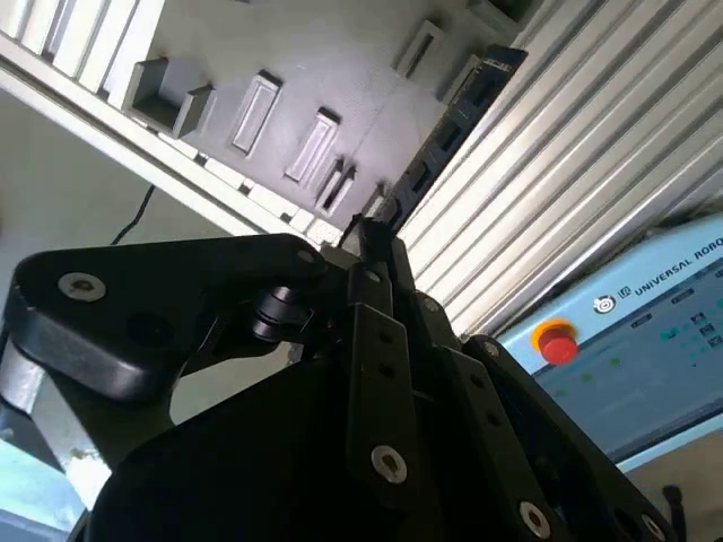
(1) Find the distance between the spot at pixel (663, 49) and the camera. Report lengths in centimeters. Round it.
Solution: Roughly 30 centimeters
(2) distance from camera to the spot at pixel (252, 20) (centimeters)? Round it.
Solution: Roughly 29 centimeters
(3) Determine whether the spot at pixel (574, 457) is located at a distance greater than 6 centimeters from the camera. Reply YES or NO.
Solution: YES
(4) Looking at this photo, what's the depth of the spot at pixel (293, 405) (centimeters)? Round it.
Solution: Roughly 7 centimeters
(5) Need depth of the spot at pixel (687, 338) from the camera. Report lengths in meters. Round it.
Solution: Roughly 0.38 meters
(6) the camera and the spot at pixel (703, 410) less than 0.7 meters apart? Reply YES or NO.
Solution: YES
